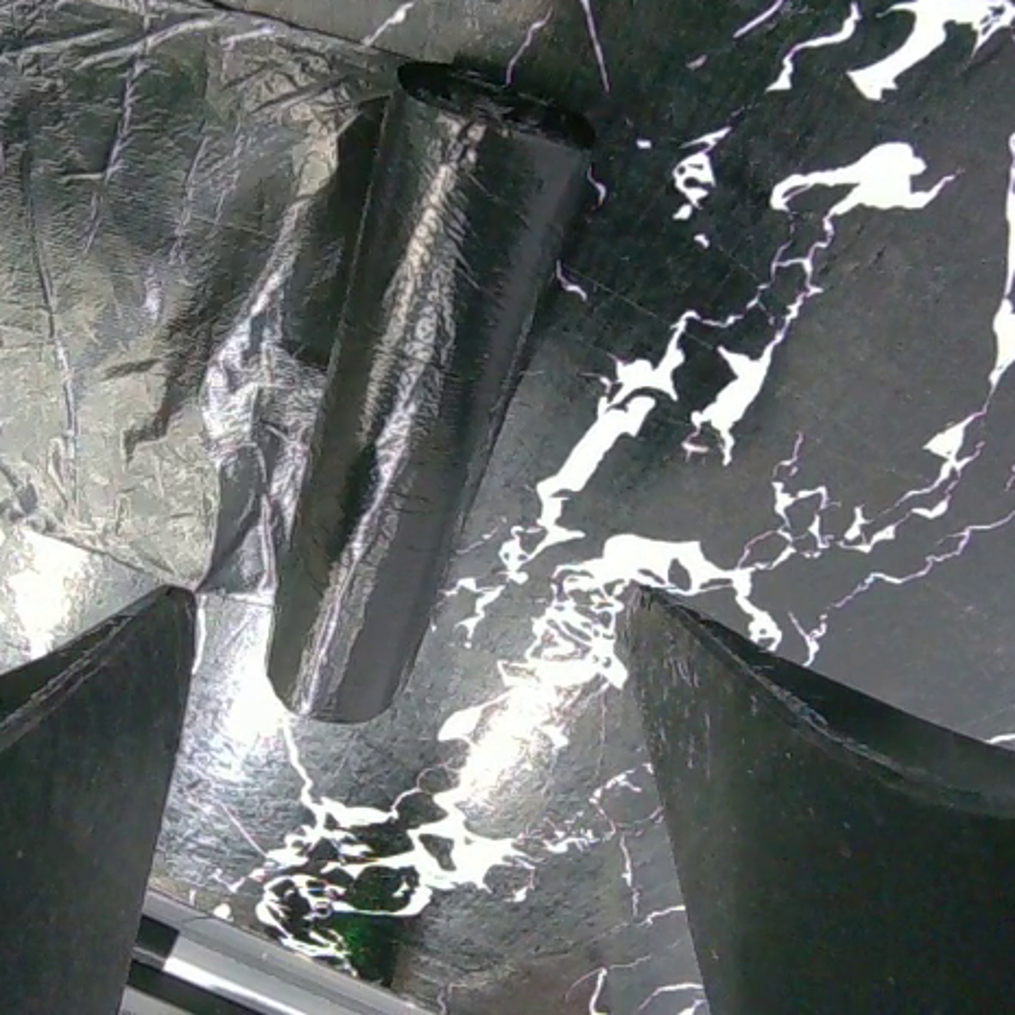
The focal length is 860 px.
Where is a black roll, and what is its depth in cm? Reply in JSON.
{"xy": [481, 175], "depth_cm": 10.8}
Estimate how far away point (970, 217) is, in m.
0.125
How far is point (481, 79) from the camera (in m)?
0.126
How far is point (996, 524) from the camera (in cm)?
15.1
